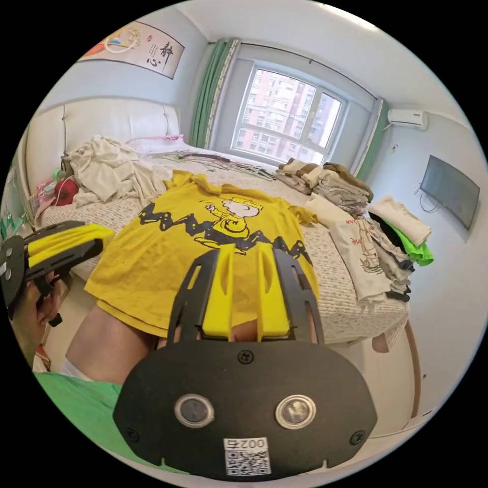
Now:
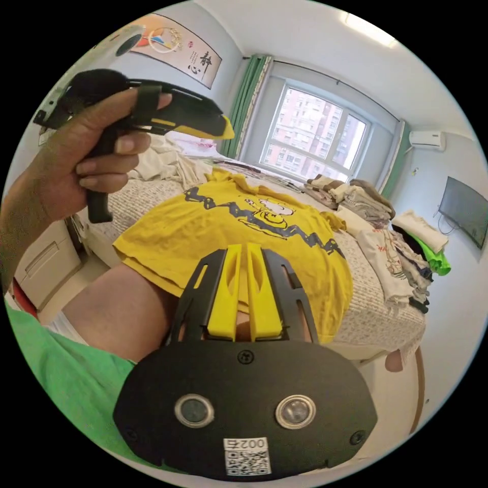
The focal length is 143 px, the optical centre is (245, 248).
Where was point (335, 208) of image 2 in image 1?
[309, 194]
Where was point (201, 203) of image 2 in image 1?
[158, 223]
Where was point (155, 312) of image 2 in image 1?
[133, 345]
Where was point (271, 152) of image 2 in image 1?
[245, 133]
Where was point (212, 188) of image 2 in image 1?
[171, 198]
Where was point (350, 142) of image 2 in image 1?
[325, 120]
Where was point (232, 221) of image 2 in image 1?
[187, 242]
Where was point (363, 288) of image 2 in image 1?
[331, 293]
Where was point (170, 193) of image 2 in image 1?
[128, 216]
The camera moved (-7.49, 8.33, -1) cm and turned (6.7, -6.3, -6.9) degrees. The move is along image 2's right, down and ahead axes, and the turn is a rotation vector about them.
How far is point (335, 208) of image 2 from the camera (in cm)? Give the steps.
In image 1: (309, 194)
Lens distortion: too large to triangulate
Estimated depth ≈ 106.6 cm
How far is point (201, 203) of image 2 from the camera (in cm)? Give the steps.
In image 1: (158, 223)
Lens distortion: too large to triangulate
Estimated depth ≈ 41.8 cm
